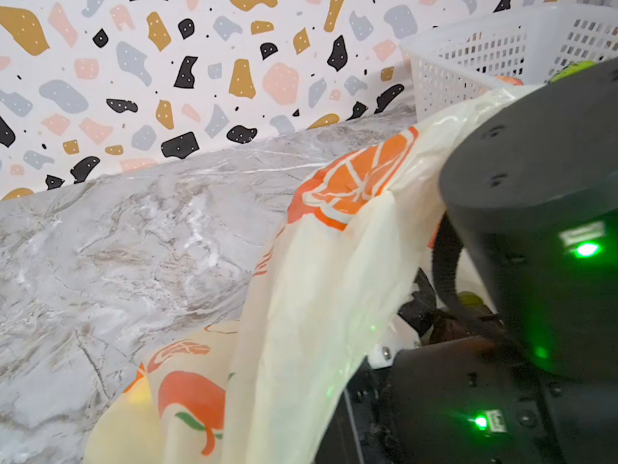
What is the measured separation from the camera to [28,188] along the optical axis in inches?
22.13

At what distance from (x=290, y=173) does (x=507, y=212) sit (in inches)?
18.92

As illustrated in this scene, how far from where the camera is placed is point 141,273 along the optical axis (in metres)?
0.410

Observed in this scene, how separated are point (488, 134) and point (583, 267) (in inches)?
1.71

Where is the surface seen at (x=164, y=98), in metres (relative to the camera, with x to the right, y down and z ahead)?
(-0.212, -0.179, 0.596)

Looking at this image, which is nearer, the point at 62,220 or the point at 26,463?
the point at 26,463

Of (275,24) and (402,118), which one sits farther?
(402,118)

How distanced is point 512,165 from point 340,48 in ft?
2.018

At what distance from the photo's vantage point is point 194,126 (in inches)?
25.01

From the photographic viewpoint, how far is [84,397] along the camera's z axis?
29.2cm

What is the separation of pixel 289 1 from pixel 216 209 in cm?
29.8

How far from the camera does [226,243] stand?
0.453 m

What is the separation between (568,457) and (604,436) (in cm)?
1.1

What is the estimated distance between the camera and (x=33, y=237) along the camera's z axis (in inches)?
17.95

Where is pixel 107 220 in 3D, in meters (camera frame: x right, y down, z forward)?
(-0.254, -0.014, 0.485)

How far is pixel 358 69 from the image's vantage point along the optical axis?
70.8 cm

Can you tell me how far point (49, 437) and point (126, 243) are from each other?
0.230m

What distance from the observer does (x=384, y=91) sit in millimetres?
747

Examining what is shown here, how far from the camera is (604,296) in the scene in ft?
0.337

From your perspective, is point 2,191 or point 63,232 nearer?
point 63,232

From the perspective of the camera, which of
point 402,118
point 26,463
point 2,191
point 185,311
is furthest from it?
point 402,118

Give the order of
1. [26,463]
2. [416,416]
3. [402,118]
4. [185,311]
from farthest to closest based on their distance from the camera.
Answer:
1. [402,118]
2. [185,311]
3. [26,463]
4. [416,416]

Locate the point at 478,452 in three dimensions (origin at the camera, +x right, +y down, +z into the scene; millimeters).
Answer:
(54, 68, 141)
